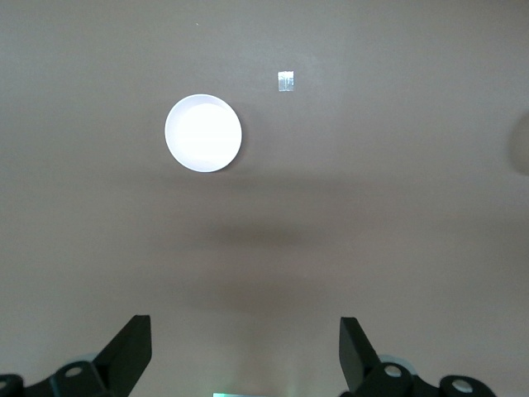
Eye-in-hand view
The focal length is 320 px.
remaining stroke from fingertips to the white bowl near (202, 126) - 386mm
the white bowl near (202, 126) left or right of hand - left
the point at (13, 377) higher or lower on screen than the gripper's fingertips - lower
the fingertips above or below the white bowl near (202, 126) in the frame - below
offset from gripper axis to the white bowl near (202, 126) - 98mm to the left / 156mm up
